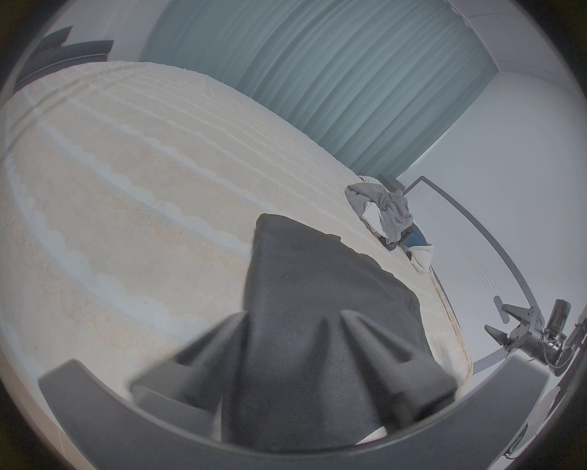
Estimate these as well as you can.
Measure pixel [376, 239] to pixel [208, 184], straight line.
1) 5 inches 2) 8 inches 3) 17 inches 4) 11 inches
3)
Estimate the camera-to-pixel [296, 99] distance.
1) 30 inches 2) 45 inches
2)
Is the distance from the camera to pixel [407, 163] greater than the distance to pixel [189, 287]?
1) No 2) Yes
2)
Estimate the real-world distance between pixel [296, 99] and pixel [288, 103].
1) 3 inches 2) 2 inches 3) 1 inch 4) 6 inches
1)
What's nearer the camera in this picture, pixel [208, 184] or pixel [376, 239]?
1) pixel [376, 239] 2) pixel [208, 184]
2)
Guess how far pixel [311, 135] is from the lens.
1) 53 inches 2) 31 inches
1)
